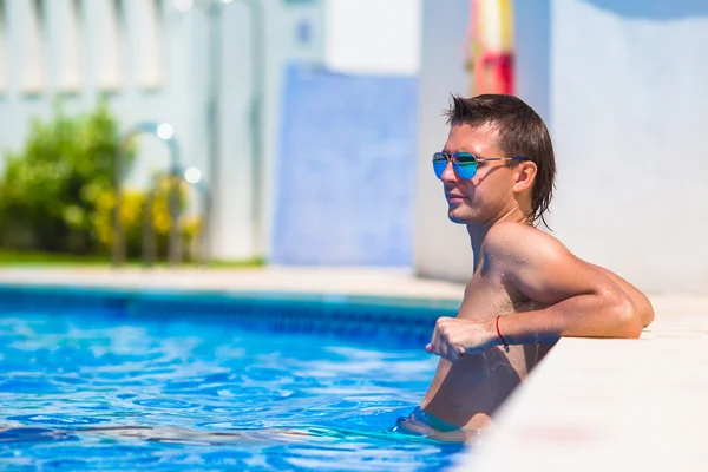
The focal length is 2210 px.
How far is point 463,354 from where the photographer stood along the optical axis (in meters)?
5.45

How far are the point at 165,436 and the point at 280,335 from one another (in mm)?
7743

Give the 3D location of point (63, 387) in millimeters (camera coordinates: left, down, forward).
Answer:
(1204, 628, 9153)

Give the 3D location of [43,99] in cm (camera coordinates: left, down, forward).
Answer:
(510, -223, 3624)

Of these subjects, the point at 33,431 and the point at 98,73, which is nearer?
the point at 33,431

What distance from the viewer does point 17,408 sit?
7.86 metres

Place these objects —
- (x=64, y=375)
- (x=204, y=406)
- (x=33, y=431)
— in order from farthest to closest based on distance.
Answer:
1. (x=64, y=375)
2. (x=204, y=406)
3. (x=33, y=431)

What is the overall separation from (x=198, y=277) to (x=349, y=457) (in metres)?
13.4

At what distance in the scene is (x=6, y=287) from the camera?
17.8 metres

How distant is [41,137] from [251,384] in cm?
2666

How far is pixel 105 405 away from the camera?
8050 millimetres

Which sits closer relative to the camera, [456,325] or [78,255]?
[456,325]

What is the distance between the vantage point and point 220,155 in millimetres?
33891

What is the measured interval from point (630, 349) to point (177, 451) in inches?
49.1

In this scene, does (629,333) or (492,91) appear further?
(492,91)

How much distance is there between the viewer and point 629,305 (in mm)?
5371

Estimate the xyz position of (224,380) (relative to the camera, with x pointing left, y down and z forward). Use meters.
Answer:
(0.57, 0.64, 9.75)

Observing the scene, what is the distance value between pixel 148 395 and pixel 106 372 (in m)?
1.68

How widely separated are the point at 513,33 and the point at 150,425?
965 centimetres

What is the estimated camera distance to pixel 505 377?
5547mm

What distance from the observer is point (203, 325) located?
15.3m

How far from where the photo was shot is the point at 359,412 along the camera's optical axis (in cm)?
769

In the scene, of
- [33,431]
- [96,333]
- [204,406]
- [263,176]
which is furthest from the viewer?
[263,176]
